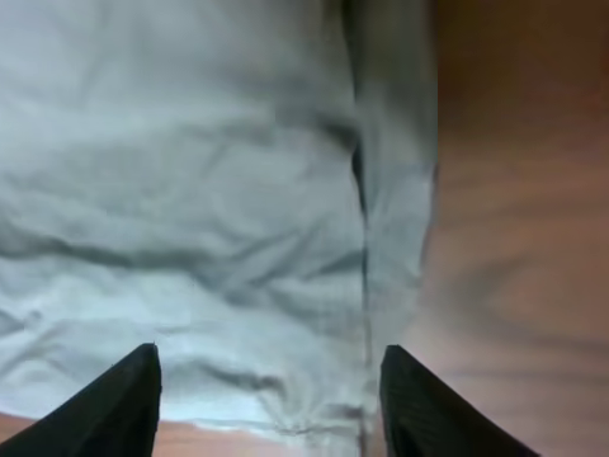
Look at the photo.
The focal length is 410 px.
### What's the depth of the surface at (211, 254) in this frame, in centimetres? Tell me briefly.
The surface at (211, 254) sits about 17.9cm away.

### Distance of the surface at (542, 325) from the lens, in centimetres? Tell me briefly.
I'd estimate 16.8cm.

### Distance from camera to the surface at (256, 76): does it exceed 9cm?
Yes

### Please report the distance between the lens and the surface at (410, 436). I need it in centimetres. Tell me briefly.
Depth: 8.1cm.

